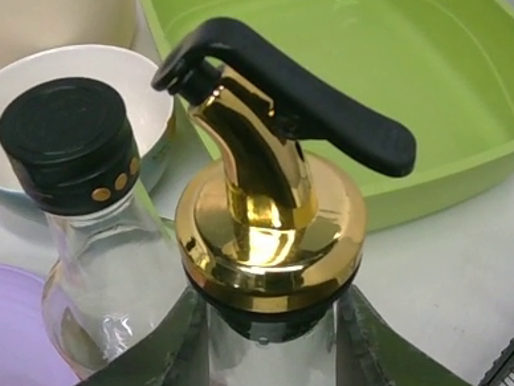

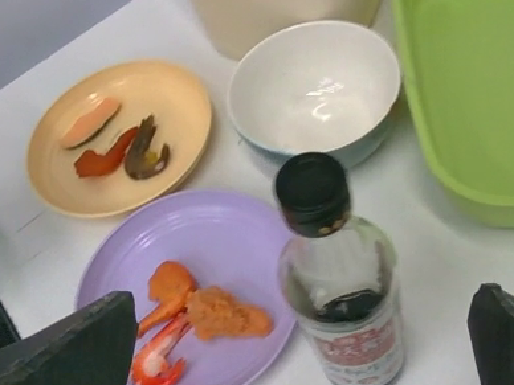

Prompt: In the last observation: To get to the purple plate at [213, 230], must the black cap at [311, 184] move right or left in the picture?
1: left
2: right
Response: 1

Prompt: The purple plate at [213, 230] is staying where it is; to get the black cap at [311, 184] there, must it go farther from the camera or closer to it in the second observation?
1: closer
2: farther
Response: 2

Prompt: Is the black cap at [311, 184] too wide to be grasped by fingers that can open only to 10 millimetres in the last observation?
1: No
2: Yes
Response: 2

